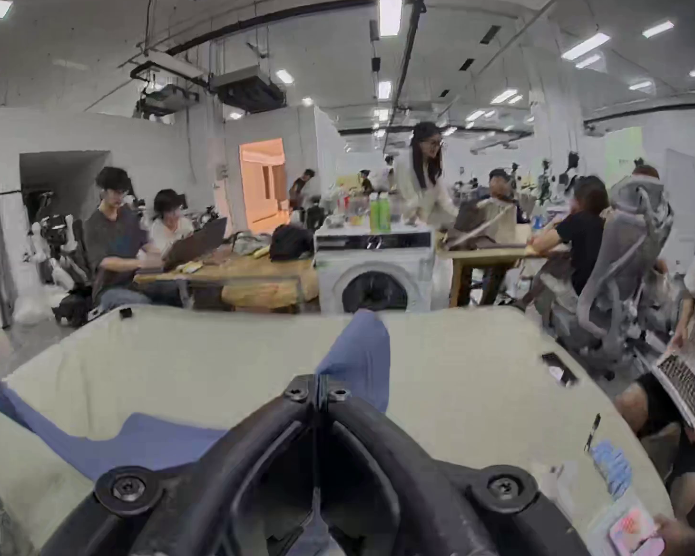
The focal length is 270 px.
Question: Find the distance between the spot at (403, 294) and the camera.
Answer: 141.8 cm

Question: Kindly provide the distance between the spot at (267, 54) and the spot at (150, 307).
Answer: 748.4 cm

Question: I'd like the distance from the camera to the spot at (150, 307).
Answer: 117.5 cm

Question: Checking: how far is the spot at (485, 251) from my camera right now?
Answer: 124.6 cm

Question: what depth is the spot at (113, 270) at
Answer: 121.8 cm

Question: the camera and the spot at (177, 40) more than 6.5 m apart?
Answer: no

